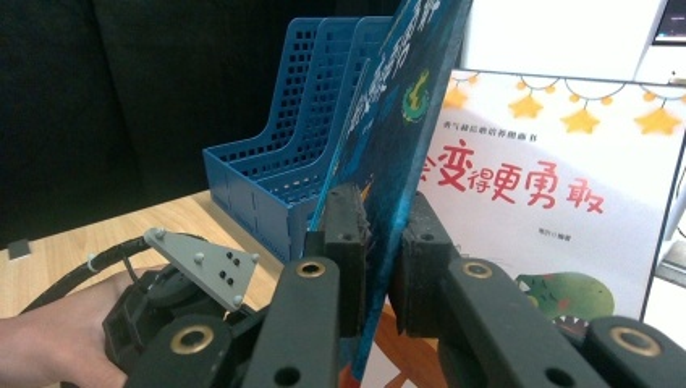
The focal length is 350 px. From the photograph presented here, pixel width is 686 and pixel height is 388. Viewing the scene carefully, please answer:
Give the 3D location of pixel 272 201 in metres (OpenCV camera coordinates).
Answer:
(-0.080, 0.009, 0.404)

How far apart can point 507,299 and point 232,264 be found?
205 millimetres

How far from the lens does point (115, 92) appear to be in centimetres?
105.4

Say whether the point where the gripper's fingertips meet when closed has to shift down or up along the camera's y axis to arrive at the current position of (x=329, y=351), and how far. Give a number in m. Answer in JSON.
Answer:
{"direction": "down", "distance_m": 0.017}

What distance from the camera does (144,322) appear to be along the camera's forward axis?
0.723ft

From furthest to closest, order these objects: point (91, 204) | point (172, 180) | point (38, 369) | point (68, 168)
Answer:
point (172, 180), point (91, 204), point (68, 168), point (38, 369)

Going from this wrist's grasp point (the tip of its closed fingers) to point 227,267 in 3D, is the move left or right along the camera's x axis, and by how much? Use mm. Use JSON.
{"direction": "left", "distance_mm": 85}

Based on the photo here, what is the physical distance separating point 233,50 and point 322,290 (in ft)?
4.375

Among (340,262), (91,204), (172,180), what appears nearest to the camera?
(340,262)

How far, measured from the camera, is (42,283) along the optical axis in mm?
406

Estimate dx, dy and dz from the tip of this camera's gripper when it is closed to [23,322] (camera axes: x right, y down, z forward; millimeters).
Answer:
(-213, 76, 112)

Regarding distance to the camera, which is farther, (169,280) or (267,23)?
(267,23)

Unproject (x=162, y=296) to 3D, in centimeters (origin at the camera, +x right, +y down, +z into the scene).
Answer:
(-11.4, 6.6, 22.2)

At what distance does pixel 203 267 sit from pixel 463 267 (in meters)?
0.178

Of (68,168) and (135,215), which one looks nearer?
(135,215)

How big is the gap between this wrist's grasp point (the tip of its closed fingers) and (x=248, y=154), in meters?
0.520

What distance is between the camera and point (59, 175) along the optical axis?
102.1cm

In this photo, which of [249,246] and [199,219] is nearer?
[249,246]

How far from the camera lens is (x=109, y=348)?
21.9cm

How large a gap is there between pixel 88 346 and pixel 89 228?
1.204 ft

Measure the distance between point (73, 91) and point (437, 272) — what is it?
1240 mm

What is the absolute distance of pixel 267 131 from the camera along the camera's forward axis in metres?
0.613

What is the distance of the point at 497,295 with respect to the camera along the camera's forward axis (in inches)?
2.56

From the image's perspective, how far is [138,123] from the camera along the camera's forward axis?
3.662ft

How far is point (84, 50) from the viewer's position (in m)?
0.980

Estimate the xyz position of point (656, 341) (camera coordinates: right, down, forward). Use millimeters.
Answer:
(49, 23, 55)

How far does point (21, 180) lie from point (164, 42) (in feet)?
1.847
